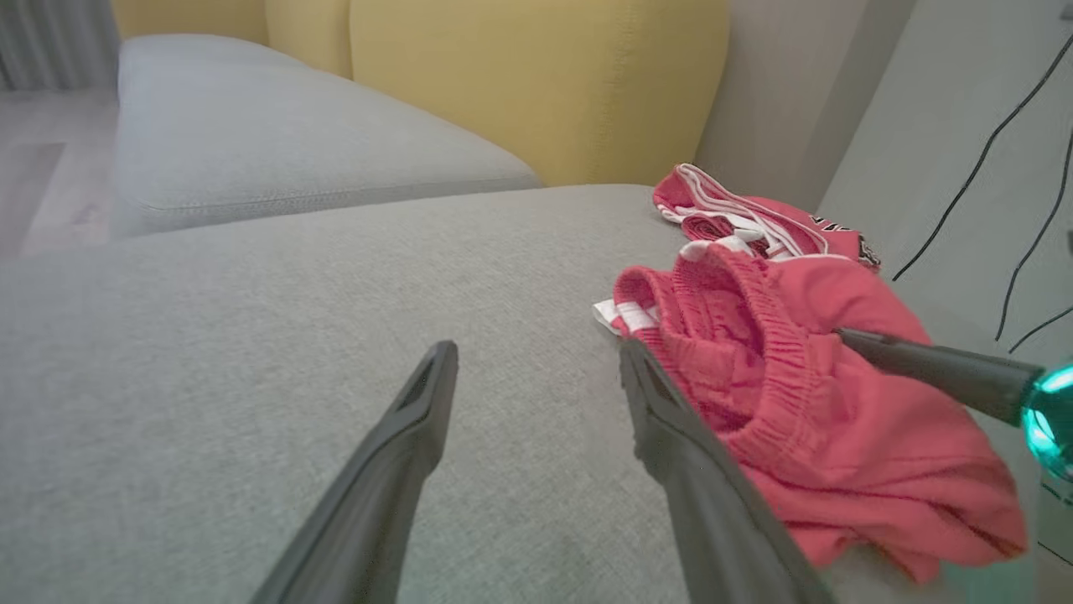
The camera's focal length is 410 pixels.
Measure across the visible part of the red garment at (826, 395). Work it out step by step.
True size ≈ 16.3 cm
Edges: (696, 242), (969, 564)
Apparent size = √((969 - 696)² + (564 - 242)²) = 422 px
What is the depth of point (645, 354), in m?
0.10
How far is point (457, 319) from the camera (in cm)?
20.9
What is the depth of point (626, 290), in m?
0.21
